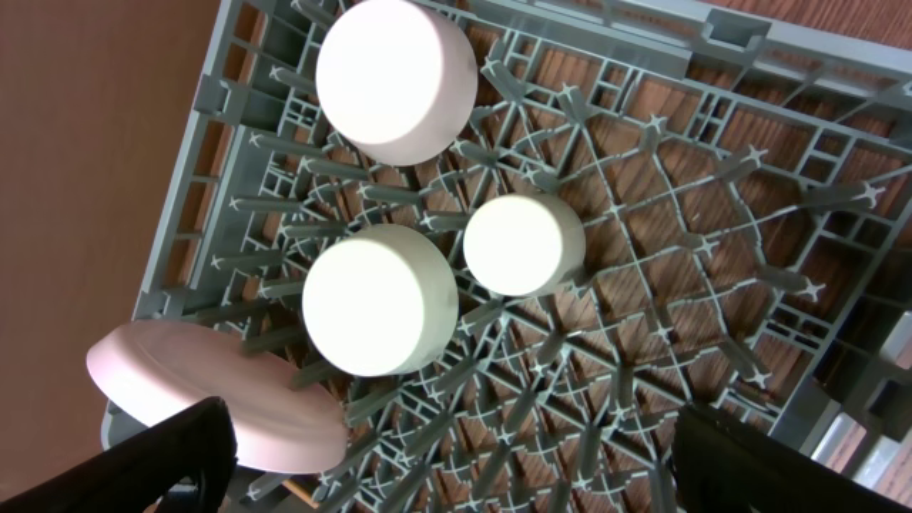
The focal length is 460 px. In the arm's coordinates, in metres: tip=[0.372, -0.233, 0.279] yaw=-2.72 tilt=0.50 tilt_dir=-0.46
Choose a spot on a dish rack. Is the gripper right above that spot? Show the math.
Dish rack: pixel (701, 118)
Spot straight below the gripper: (570, 285)
Gap right in the image ≈ 0.086 m
Gap up in the image ≈ 0.119 m
Image right, in the arm's axes = (cos(yaw), sin(yaw)) = (cos(-2.72), sin(-2.72)) = (-0.912, -0.409)
Image up, in the arm's axes = (-sin(yaw), cos(yaw)) = (0.409, -0.912)
Move = gap right × image right + gap up × image up = 0.086 × (-0.912, -0.409) + 0.119 × (0.409, -0.912) = (-0.030, -0.144) m
Goal = tip + move = (0.372, -0.233) + (-0.030, -0.144) = (0.342, -0.377) m
Distance to move = √((-0.030)² + (-0.144)²) = 0.147 m
Lined up (within 0.02 m)? 0.147 ≥ 0.02, so no
